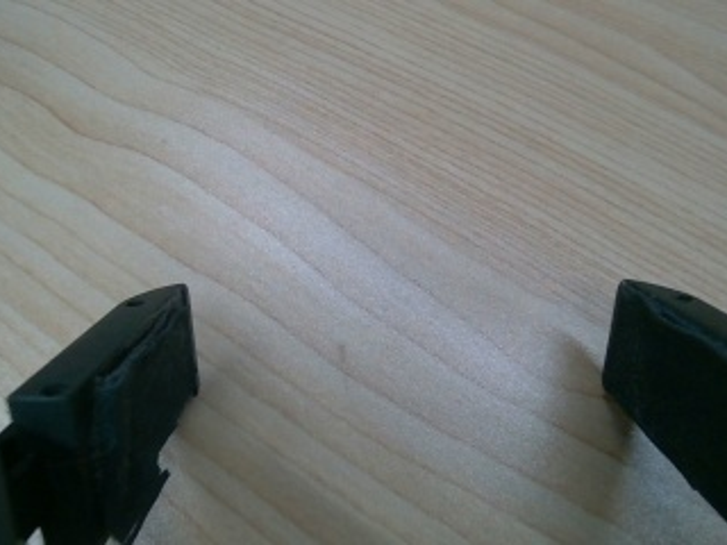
closest between the spot at pixel <641, 330> and the spot at pixel <7, 273>	the spot at pixel <641, 330>
the spot at pixel <94, 273> depth (from camera)	11.1 cm
camera range to the spot at pixel <228, 255>	11.4 cm
the spot at pixel <214, 139> compared to the spot at pixel <630, 464>, nearer	the spot at pixel <630, 464>
the spot at pixel <500, 205> camera range	12.2 cm
distance the spot at pixel <630, 464> to the spot at pixel <500, 205>	6.2 cm
the spot at pixel <94, 273> ↔ the spot at pixel <228, 255> distance	3.0 cm
